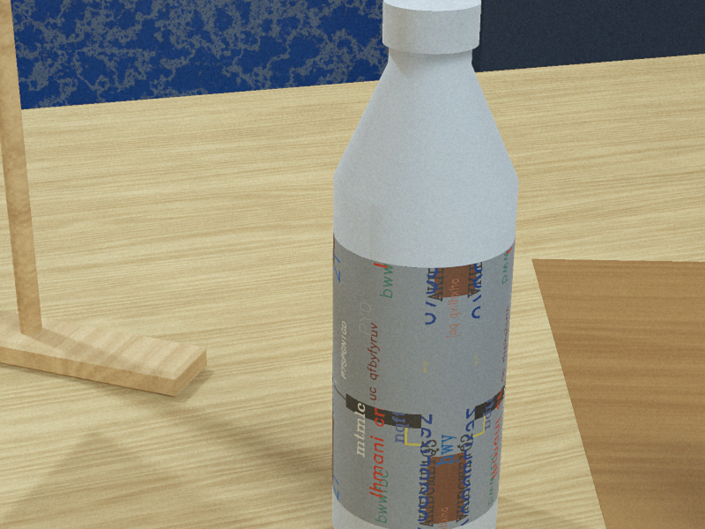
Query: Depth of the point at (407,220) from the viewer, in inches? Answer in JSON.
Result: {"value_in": 15.3}
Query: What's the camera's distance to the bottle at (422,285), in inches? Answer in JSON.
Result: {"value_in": 15.6}
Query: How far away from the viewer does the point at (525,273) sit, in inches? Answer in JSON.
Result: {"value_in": 26.4}
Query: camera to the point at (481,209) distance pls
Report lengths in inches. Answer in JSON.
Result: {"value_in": 15.4}
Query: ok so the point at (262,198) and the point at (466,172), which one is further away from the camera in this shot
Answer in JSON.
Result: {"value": "point at (262,198)"}
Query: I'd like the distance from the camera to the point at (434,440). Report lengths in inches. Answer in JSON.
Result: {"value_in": 16.5}
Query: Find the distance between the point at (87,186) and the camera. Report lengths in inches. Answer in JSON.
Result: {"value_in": 30.9}
